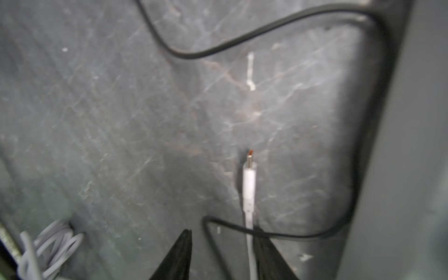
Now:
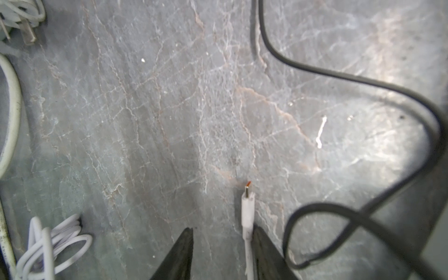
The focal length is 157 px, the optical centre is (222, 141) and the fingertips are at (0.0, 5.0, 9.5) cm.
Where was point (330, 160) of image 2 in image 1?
[266, 100]
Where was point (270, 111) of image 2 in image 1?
[197, 65]
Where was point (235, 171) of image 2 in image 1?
[183, 139]
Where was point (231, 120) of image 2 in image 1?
[163, 87]
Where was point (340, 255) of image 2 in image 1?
[296, 193]
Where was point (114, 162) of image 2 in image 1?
[78, 163]
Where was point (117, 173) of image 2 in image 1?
[84, 172]
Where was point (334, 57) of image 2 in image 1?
out of view
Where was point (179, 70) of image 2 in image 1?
[100, 49]
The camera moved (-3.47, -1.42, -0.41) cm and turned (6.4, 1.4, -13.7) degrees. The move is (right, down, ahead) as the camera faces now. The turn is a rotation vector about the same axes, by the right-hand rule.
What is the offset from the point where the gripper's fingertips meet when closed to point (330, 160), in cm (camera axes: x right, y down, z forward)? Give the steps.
Same point in image 1: (266, 100)
Lens distortion: small
With the camera's turn undone = (266, 100) rotated by (-6.4, -1.4, 13.7) degrees = (267, 129)
Shift in x = 267 - 330 = -63 px
Pixels from centre = 267 - 222 = 45 px
Depth = (focal length × move right - pixels from centre × move ahead) / shift = (157 × (-3.47) - 45 × (-0.41)) / (-63) = (-544.79 - (-18.45)) / (-63) = -526.34 / (-63) = 8.4 cm
Right of the camera = (x - centre x) × depth / focal length = (330 - 222) × 8.4 / 157 = 5.8 cm
Down from the camera = (y - centre y) × depth / focal length = (160 - 141) × 8.4 / 157 = 1.0 cm
Offset = (right, down, depth) - fingertips = (5.8, 1.0, 8.4) - (0.0, 5.0, 9.5) = (5.8, -4.0, -1.1) cm
Between the fingers? no
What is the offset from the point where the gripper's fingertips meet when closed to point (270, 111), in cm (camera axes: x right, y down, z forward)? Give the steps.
Same point in image 1: (197, 65)
Lens distortion: small
With the camera's turn undone = (197, 65) rotated by (-6.4, -1.4, 13.7) degrees = (210, 81)
Shift in x = 210 - 270 = -60 px
Pixels from centre = 210 - 222 = -12 px
Depth = (focal length × move right - pixels from centre × move ahead) / shift = (157 × (-3.47) - (-12) × (-0.41)) / (-60) = (-544.79 - 4.92) / (-60) = -549.71 / (-60) = 9.2 cm
Right of the camera ≈ 2.8 cm
Down from the camera ≈ -1.6 cm
Offset = (right, down, depth) - fingertips = (2.8, -1.6, 9.2) - (0.0, 5.0, 9.5) = (2.8, -6.6, -0.3) cm
Between the fingers? no
